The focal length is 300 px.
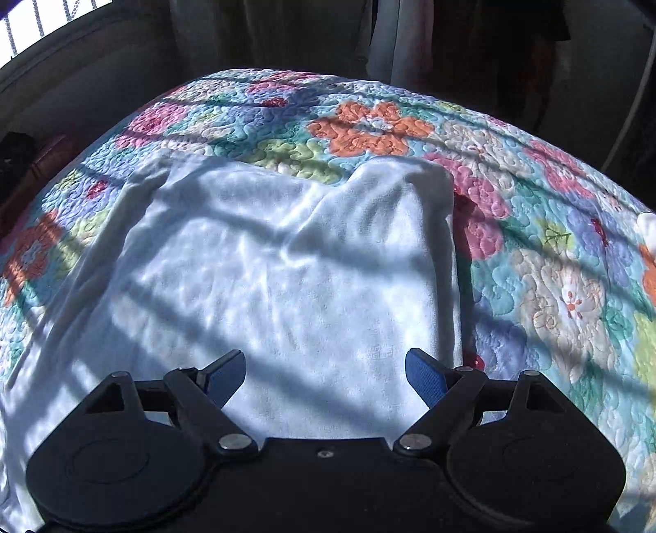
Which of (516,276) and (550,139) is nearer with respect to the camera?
(516,276)

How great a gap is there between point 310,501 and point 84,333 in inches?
12.75

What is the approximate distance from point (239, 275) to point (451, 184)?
241 mm

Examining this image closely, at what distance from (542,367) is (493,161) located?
0.963 ft

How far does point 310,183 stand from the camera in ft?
1.03

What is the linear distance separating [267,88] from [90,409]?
615 millimetres

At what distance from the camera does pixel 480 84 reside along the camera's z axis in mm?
589

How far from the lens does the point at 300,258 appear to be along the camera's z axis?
28.4 cm

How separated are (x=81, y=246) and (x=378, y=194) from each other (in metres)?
0.38

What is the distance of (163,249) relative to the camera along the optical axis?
303 mm

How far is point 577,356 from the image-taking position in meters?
0.22

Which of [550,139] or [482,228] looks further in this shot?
[550,139]

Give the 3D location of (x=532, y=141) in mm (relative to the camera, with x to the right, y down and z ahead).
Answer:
(375, -260, 412)

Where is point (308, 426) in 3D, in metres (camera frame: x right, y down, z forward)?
(-0.011, 0.100, 0.203)

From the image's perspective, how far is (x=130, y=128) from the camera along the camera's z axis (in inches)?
19.04

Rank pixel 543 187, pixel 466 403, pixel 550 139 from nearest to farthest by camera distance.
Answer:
pixel 466 403, pixel 543 187, pixel 550 139

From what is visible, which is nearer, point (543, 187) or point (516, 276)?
point (516, 276)

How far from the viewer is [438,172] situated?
0.958 ft

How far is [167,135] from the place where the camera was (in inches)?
17.59

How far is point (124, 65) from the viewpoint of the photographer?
2.084ft

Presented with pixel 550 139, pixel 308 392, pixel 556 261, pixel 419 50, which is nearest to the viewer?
pixel 308 392

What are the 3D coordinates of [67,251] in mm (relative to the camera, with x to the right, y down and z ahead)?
(-360, -48, 317)

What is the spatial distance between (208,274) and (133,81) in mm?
939
